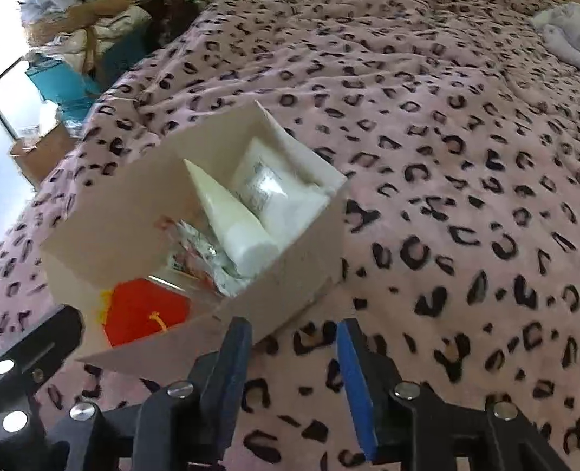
How far away does point (137, 305) sit from the point where this was shot (inches)?
Point (137, 305) sits about 8 in away.
How far away does point (305, 329) sit from the point where this was shot (inches)?
Point (305, 329) sits about 12 in away.
How far away does point (462, 387) sit from the point where this was shot (inches)?
Point (462, 387) sits about 10 in away.
How far away does point (133, 83) sit from the point where this was shot (inches)?
Point (133, 83) sits about 22 in away.
How far away does point (502, 144) sit from the point where this was shot (inches)?
Point (502, 144) sits about 16 in away.
How far away does point (234, 80) sit from the point where this was shot (inches)?
Point (234, 80) sits about 21 in away.
From this vantage point, how far off is point (412, 254) (inches)?
The camera is 13 in from point (412, 254).
In the actual world, point (462, 387) is how far from point (502, 144) (inches)?
They're about 14 in apart.
